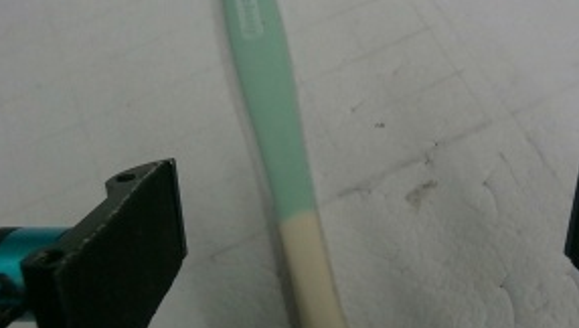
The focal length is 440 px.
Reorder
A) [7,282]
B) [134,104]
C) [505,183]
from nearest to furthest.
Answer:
[7,282] < [505,183] < [134,104]

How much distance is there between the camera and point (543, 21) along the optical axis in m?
0.15

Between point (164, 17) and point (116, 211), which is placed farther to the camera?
point (164, 17)

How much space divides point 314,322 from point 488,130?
0.263 ft

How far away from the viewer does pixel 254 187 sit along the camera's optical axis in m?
0.14

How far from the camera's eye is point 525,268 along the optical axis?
0.393 feet

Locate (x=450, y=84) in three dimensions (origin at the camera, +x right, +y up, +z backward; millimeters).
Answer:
(54, 27, -142)

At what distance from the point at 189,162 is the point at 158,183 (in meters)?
0.05

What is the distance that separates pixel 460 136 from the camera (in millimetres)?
136

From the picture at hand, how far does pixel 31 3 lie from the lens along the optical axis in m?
0.17

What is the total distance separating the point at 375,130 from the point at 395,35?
0.121 ft

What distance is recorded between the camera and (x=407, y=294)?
0.12 metres

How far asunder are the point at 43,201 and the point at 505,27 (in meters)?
0.16

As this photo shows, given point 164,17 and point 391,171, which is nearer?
point 391,171

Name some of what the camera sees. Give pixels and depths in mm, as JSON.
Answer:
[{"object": "spoon", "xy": [278, 140], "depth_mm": 138}]

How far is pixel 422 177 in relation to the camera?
0.13 metres

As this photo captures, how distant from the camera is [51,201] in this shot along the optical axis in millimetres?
143

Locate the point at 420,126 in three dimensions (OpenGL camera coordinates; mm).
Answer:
(42, 12, -138)
